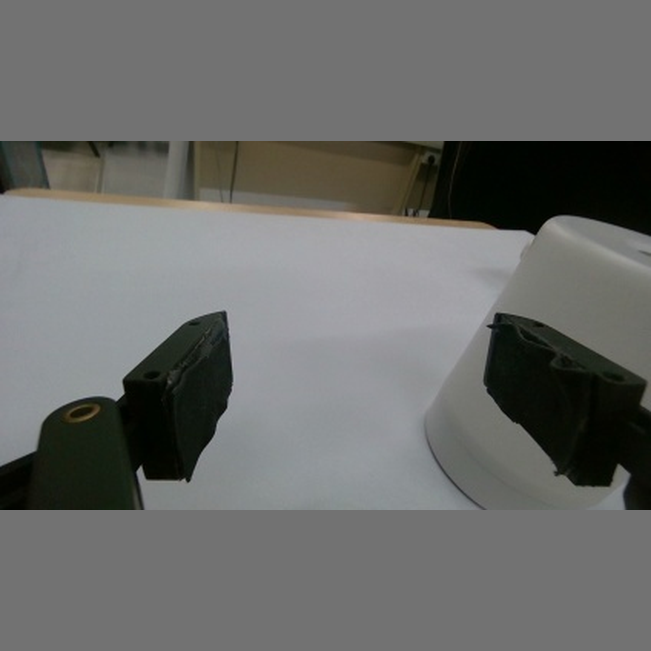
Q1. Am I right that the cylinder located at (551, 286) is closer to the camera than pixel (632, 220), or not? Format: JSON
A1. {"answer": true}

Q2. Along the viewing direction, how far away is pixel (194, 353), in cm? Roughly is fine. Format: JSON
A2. {"answer_cm": 8}

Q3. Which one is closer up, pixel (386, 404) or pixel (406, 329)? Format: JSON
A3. {"answer": "pixel (386, 404)"}

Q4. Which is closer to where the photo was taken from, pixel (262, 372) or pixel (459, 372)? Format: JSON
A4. {"answer": "pixel (459, 372)"}

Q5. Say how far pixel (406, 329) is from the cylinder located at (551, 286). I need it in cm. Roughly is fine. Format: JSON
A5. {"answer_cm": 15}

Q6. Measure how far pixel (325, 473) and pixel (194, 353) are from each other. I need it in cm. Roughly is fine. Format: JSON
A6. {"answer_cm": 11}

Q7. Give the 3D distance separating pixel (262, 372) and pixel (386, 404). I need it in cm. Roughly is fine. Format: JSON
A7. {"answer_cm": 8}

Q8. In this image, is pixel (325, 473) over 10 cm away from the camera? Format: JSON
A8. {"answer": true}

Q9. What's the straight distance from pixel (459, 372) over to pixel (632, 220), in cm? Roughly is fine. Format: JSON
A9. {"answer_cm": 123}

